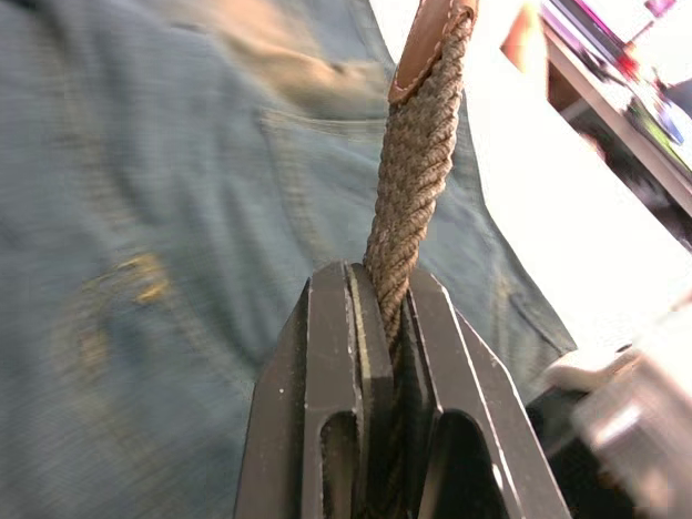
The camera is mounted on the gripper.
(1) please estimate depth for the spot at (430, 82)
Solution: Around 7.5 cm.
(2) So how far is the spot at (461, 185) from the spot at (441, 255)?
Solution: approx 7.8 cm
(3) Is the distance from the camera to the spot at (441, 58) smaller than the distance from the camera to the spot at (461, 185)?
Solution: yes
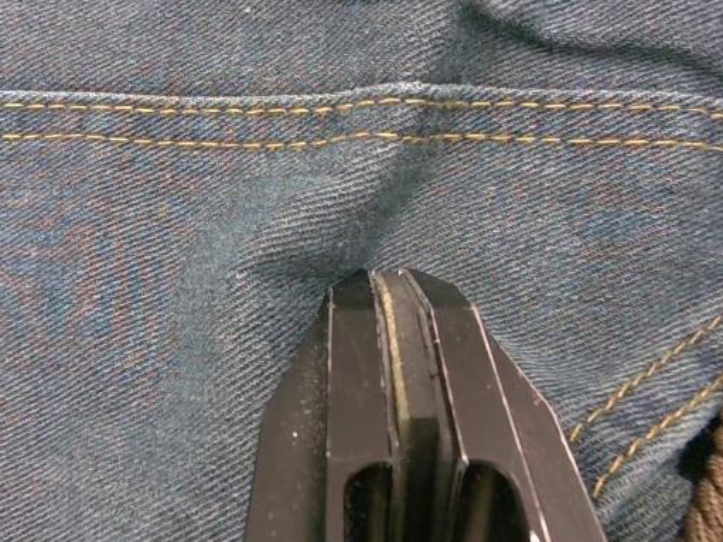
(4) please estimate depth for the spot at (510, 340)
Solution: Around 9.5 cm.
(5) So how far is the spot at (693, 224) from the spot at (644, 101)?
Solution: approx 2.2 cm
